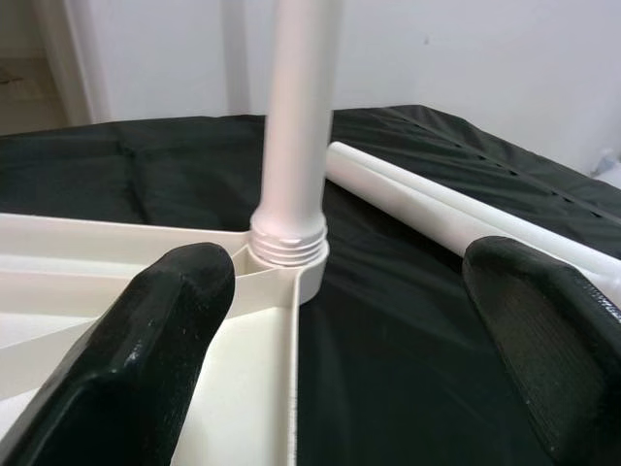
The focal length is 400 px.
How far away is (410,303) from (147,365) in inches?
9.97

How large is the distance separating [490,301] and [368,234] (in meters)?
0.28

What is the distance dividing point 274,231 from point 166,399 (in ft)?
0.59

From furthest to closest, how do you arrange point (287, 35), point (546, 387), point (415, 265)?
point (415, 265) → point (287, 35) → point (546, 387)

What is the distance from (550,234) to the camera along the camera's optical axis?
0.30 meters

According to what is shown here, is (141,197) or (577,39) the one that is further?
(577,39)

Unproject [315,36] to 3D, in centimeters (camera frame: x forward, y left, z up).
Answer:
(19.7, -0.2, 9.9)

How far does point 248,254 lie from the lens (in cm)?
25.6

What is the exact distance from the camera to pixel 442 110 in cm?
84.0

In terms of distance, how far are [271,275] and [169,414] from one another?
18.3cm

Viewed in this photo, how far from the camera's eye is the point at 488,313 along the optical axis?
0.298 feet

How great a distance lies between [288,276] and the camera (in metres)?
0.25

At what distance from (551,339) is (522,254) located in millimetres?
20

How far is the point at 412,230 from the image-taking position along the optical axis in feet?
1.25

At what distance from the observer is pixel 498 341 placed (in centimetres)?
8.6

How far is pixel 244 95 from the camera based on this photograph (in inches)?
25.72

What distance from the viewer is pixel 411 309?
285mm

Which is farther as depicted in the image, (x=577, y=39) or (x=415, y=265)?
(x=577, y=39)

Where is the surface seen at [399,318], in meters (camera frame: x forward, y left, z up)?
(0.275, -0.061, -0.059)

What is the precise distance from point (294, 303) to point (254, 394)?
6.1 cm

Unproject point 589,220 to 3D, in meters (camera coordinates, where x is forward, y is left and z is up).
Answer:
(0.455, -0.322, 0.015)

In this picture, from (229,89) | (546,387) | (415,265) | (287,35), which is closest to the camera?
(546,387)
